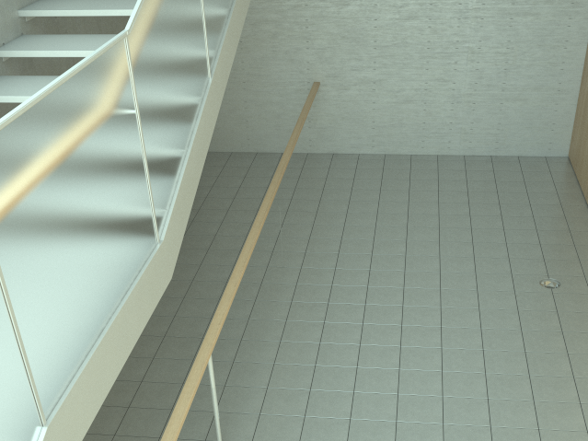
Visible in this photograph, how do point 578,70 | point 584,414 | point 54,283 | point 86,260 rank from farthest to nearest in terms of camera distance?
point 578,70 → point 584,414 → point 86,260 → point 54,283

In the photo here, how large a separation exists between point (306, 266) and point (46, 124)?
4711mm

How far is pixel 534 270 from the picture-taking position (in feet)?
23.7

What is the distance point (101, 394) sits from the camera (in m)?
3.28

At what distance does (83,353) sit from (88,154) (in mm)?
795

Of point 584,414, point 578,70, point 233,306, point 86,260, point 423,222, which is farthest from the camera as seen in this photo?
point 578,70

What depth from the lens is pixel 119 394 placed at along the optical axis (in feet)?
18.7

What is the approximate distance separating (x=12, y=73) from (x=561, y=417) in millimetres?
4555

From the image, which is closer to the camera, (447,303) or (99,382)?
(99,382)

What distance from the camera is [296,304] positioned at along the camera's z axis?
22.4 ft

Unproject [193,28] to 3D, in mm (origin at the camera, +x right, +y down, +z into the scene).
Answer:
(-574, -1065, 4896)

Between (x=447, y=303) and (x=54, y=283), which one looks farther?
(x=447, y=303)

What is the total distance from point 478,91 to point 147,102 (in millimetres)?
6416

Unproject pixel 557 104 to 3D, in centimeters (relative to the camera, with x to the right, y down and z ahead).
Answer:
(308, -130, 964)

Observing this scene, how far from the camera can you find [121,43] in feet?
12.2

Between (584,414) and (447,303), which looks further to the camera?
(447,303)

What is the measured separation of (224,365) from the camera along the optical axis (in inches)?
237

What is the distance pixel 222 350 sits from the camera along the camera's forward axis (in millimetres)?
6199

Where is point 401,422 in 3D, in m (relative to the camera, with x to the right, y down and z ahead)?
(0.75, 1.38, 5.26)

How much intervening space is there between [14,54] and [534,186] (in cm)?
571

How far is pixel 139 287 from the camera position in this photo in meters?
3.80

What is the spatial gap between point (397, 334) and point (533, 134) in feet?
14.7

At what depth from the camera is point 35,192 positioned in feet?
9.25
